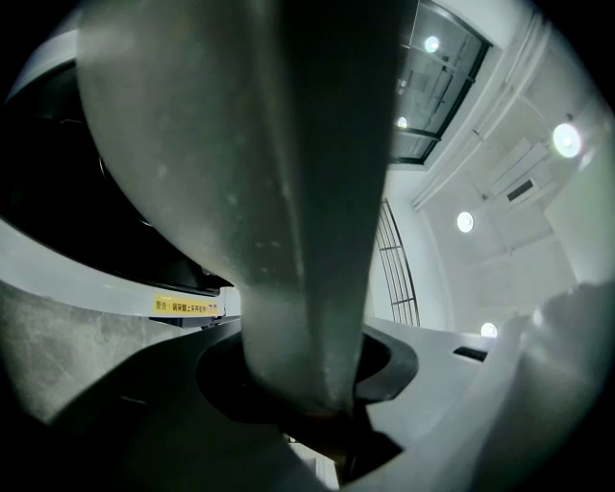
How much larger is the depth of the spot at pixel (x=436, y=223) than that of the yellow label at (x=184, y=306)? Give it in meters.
3.40 m

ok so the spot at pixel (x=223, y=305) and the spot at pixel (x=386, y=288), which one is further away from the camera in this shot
the spot at pixel (x=386, y=288)

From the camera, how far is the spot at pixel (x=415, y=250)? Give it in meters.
3.70 m

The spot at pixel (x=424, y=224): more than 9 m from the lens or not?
no

